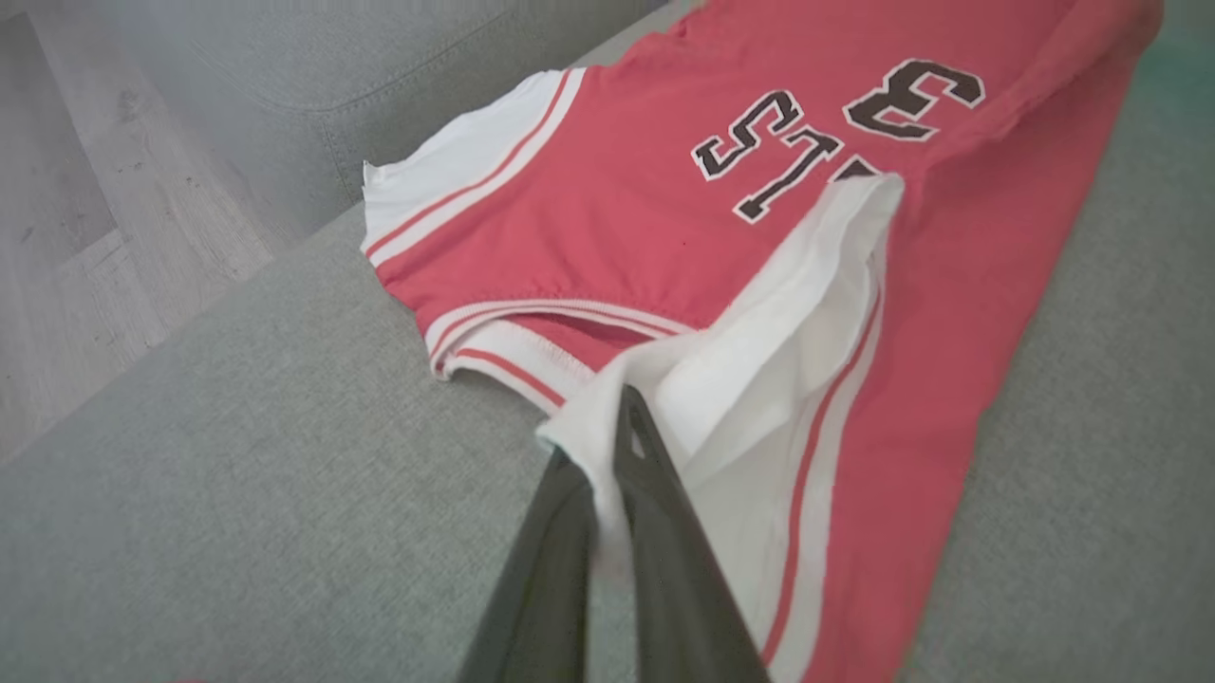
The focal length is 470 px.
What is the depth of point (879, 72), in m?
0.229
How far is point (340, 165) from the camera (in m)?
0.359
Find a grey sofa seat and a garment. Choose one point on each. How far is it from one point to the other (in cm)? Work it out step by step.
Grey sofa seat: pixel (318, 83), depth ≈ 34.0 cm
Garment: pixel (584, 221), depth ≈ 20.6 cm
Difference in the image plane ≈ 25.5 cm
Depth difference = 34.0 - 20.6 = 13.4 cm
Total distance = √(difference in the image plane² + depth difference²) = √(25.5² + 13.4²) = 28.8 cm
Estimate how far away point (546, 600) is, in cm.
5.8
